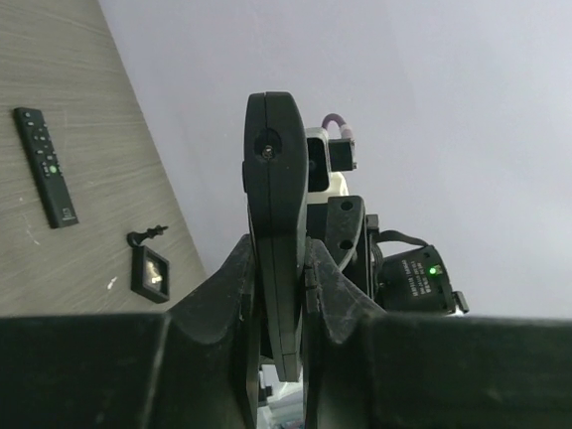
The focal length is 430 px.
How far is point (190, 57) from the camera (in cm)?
82.9
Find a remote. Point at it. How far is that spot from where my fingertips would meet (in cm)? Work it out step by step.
Where the fingertips would meet: pixel (277, 244), depth ≈ 14.9 cm
Remote: pixel (31, 125), depth ≈ 51.7 cm
Forward = object depth - fingertip depth = 51.7 - 14.9 = 36.8 cm
Right of the fingertips ≈ -30.7 cm
Down from the fingertips ≈ -9.9 cm
Total distance = sqrt(forward^2 + right^2 + down^2) = sqrt(36.8^2 + (-30.7)^2 + (-9.9)^2) = 48.9 cm
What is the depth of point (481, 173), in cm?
80.2
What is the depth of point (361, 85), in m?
0.801
